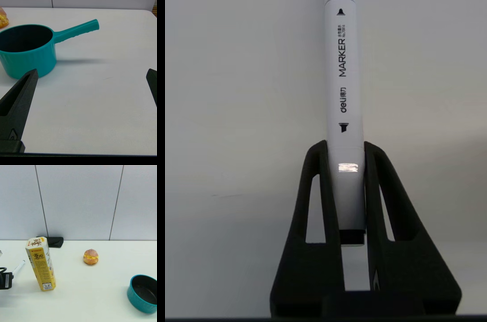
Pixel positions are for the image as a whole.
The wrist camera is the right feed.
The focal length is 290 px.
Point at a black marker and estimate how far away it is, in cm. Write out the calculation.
Position in the image: (343, 80)
Endpoints: (327, 122), (362, 121)
Apparent span = √((362 - 327)² + (122 - 121)²) = 35 px
Physical span ≈ 1.4 cm
Depth = focal length · physical span / apparent span = 290 · 1.4 / 35 = 11.6 cm
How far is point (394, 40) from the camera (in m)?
0.174
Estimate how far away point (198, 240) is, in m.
0.154
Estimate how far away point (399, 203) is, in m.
0.096
